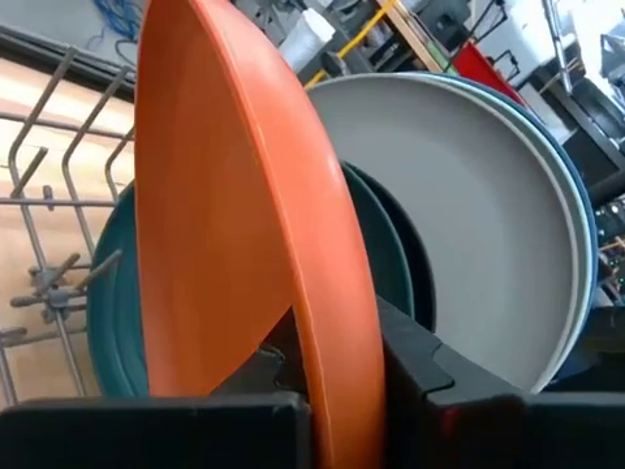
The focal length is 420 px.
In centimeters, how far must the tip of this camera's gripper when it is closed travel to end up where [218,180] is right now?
7.9

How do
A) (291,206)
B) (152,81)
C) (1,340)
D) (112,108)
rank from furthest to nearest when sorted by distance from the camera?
(112,108) → (1,340) → (152,81) → (291,206)

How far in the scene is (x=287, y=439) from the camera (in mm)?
37

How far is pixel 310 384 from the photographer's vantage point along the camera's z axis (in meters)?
0.06

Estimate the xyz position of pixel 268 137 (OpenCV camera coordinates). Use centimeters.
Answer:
(-0.7, -1.6, 6.8)

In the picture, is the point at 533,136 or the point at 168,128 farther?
the point at 533,136

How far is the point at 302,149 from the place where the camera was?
0.07 m

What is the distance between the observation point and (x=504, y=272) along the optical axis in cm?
26.9

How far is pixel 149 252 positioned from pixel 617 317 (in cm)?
46.1

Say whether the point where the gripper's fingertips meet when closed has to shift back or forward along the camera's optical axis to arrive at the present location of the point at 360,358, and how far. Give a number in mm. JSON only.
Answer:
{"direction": "back", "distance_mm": 44}

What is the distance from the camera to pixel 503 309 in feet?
0.88

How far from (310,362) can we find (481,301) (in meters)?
0.24

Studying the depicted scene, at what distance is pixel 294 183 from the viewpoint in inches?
2.69

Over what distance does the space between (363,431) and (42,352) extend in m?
0.25

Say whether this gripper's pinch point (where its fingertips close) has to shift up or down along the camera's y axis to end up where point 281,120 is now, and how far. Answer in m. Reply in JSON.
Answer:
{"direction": "up", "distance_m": 0.040}

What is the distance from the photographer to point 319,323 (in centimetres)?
6.3

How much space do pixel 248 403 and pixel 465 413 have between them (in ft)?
0.08

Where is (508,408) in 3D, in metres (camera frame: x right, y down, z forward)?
(0.018, 0.016, 0.039)

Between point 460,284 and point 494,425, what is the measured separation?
0.814 ft

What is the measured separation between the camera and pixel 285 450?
0.04 metres

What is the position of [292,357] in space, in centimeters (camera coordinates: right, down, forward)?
(-0.3, 2.0, 7.0)

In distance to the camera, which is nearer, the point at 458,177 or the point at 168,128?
the point at 168,128

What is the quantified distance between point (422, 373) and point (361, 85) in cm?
27.5

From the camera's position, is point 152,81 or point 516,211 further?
point 516,211

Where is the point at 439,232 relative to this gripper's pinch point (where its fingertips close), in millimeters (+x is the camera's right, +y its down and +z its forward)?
(78, -21, 174)

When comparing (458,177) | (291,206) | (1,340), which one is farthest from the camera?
(458,177)

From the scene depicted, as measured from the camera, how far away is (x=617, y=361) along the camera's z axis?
0.88 meters
